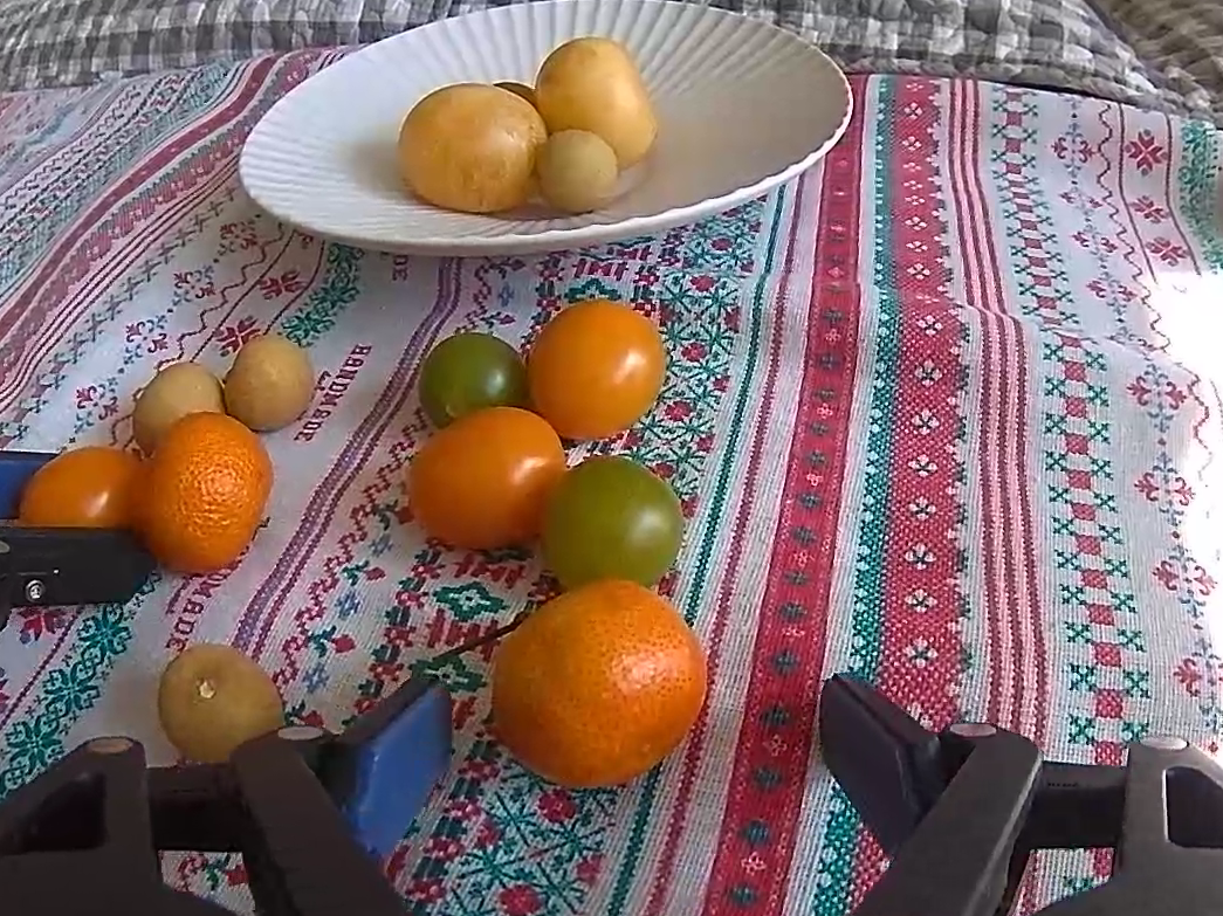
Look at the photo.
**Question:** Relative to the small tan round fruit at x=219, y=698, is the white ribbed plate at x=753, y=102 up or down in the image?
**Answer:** up

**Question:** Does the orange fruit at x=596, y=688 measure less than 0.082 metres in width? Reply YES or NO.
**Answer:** YES

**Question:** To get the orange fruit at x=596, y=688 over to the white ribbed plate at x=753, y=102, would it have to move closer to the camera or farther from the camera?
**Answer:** farther

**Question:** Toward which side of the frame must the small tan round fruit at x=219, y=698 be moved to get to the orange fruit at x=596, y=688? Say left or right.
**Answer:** right

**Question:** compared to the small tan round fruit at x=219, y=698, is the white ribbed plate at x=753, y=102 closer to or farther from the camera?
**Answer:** farther

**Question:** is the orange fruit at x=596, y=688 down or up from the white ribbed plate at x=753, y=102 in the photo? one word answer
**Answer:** down

